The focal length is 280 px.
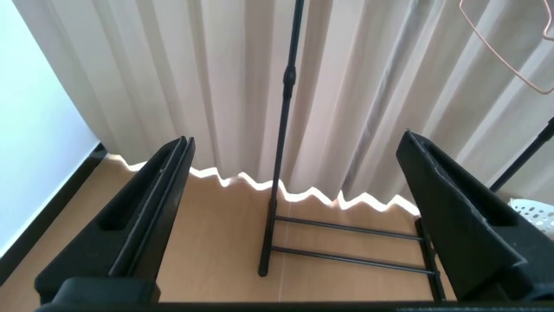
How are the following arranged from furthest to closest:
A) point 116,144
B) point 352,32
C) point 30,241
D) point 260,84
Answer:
point 116,144, point 30,241, point 260,84, point 352,32

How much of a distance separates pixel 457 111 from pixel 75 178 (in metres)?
1.784

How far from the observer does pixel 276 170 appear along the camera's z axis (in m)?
1.031

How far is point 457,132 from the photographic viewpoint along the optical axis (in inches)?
44.50

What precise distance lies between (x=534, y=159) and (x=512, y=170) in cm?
46.8

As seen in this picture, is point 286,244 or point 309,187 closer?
point 286,244

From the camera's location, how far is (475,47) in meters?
0.882

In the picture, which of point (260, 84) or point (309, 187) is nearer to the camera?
point (260, 84)

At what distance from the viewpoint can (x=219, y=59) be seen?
103.6 centimetres

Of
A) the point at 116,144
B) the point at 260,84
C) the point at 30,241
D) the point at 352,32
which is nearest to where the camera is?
the point at 352,32

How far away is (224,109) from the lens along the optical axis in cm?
120.3

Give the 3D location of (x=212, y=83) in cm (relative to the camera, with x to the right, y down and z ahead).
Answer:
(-24.0, -28.1, 110.5)

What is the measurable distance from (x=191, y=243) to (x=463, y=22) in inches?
51.63

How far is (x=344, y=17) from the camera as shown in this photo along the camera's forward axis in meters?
0.869

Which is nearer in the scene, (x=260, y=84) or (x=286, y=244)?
(x=260, y=84)

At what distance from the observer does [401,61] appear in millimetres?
943

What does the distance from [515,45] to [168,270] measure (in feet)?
4.878

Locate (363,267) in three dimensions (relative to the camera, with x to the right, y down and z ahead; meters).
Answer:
(0.400, 0.497, 1.261)

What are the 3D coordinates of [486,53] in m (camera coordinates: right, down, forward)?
(0.691, -0.334, 0.919)

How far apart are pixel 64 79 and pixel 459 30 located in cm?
151.5

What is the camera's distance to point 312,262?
126.1 cm

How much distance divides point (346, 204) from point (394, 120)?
555mm

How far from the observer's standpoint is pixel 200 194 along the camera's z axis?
1.492m
